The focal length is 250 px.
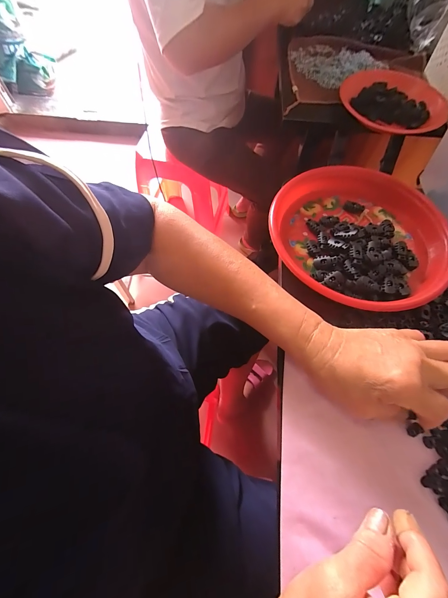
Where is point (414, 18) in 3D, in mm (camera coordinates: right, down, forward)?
(451, -662, 637)

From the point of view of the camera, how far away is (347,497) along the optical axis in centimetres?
22.4

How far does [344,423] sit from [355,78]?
64.8cm

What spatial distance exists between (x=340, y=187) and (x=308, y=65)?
397 mm

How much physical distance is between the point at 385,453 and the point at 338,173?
383 mm

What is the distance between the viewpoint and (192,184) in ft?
3.286

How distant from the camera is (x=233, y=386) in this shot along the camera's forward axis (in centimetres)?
85.2

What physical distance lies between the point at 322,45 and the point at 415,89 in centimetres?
26.8

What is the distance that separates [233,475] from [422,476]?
0.907 feet

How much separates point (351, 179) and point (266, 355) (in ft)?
2.396

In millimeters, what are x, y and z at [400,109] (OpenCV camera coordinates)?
(336, -360, 506)

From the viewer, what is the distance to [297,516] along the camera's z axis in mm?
216

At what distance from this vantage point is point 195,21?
484mm

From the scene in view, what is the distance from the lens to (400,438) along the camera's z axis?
0.813 feet

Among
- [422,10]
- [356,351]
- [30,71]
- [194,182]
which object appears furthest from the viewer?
[30,71]

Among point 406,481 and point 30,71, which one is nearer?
point 406,481

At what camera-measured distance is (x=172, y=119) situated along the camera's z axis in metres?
0.778

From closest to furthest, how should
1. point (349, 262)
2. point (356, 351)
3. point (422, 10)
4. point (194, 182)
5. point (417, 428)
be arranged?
point (356, 351) < point (417, 428) < point (349, 262) < point (422, 10) < point (194, 182)

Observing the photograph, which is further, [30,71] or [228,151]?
[30,71]

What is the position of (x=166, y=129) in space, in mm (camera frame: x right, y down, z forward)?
(-177, -515, 799)

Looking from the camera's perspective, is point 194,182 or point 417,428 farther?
point 194,182

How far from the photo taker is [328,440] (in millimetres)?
248

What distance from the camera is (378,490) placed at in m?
0.225
